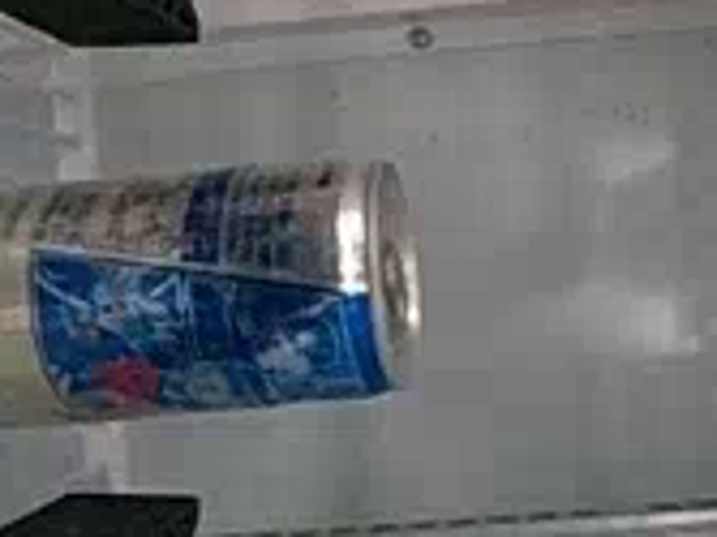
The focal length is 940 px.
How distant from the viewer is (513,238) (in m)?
0.346

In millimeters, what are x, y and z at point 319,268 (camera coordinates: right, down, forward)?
(-7, 0, 186)

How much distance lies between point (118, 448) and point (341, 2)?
186 millimetres

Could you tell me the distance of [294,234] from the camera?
189 millimetres

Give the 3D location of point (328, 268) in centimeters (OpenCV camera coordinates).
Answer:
(-0.5, 0.0, 18.6)

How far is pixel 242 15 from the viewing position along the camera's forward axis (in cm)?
36.0

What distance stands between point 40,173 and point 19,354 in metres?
0.184

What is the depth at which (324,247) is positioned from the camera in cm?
18.7

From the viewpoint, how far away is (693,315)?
0.332 m

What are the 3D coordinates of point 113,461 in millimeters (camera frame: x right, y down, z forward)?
(-88, 72, 367)

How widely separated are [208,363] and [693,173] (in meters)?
0.212

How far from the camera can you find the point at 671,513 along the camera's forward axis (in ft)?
0.993

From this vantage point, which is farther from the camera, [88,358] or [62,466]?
[62,466]

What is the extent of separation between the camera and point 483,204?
0.348 metres

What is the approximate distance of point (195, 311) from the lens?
0.628 ft

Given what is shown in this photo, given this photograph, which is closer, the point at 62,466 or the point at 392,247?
the point at 392,247

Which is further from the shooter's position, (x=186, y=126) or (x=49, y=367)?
(x=186, y=126)

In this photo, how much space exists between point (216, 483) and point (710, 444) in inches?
7.30

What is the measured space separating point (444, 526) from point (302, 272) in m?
0.168

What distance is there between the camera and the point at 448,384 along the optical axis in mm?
352

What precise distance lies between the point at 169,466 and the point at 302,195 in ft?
0.672
